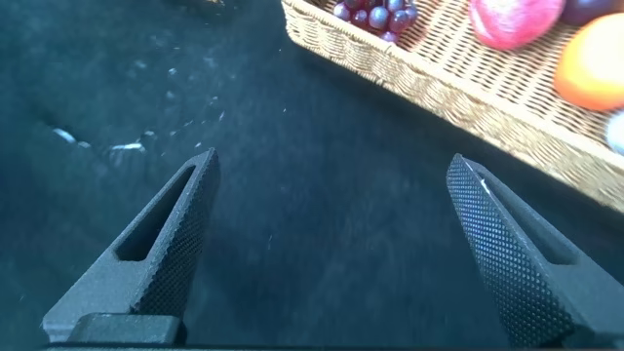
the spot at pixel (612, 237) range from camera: 26.6 cm
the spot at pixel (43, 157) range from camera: 36.8 cm
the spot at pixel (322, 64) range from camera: 34.2 cm
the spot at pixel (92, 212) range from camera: 34.5 cm
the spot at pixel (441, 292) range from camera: 27.8 cm
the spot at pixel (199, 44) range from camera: 37.1 cm
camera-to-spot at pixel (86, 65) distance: 38.8 cm
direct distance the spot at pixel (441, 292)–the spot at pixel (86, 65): 47.3 cm
